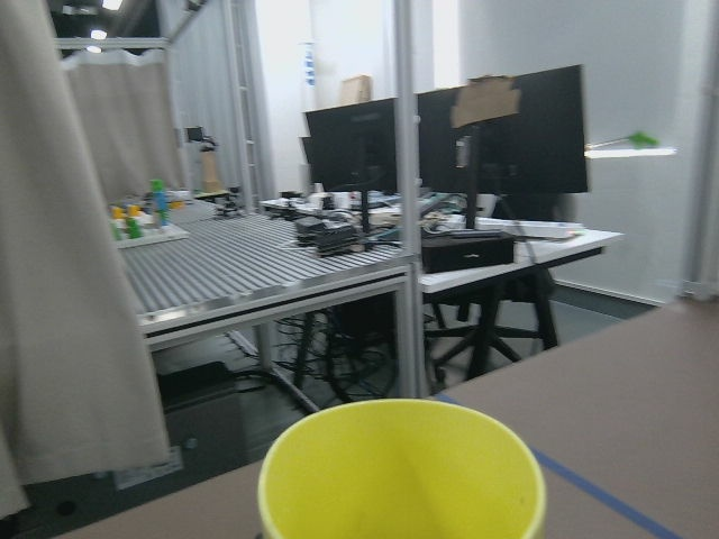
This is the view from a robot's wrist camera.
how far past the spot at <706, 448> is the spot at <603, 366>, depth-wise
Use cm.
Approximately 14.3 centimeters.
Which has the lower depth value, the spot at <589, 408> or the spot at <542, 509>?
The spot at <542, 509>.
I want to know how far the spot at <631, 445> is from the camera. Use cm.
Approximately 40.1 centimeters.
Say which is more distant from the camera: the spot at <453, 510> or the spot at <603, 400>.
The spot at <603, 400>.
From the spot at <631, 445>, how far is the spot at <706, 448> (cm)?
Approximately 5.1 centimeters.
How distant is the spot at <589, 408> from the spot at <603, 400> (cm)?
Approximately 2.1 centimeters.
